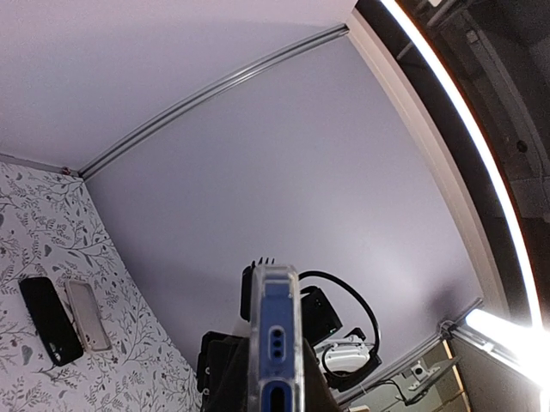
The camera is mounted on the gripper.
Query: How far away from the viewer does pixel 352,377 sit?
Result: 499 mm
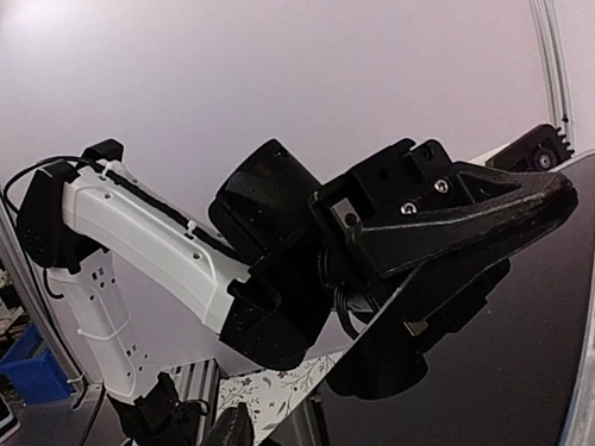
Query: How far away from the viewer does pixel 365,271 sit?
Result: 167 mm
